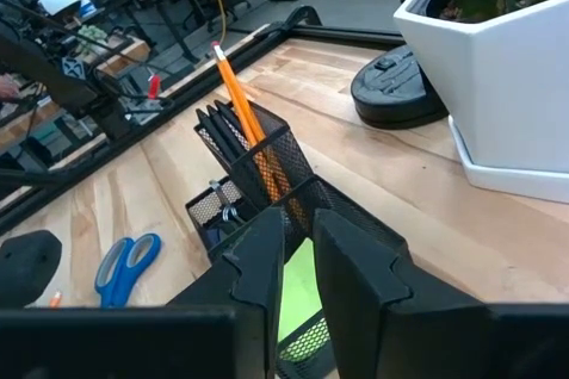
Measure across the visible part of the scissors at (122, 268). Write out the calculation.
Actual size ≈ 8.0 cm
Endpoints: (101, 301), (144, 235)
Size in the image = √((144 − 101)² + (301 − 235)²) = 79 px
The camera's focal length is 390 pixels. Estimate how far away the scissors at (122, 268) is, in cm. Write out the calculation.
Distance = focal length × actual size / size in the image = 390 × 8.0 / 79 = 39.5 cm
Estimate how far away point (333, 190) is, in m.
0.287
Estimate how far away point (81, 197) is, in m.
0.628
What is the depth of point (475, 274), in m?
0.238
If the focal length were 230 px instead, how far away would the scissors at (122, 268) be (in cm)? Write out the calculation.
Distance = focal length × actual size / size in the image = 230 × 8.0 / 79 = 23.3 cm
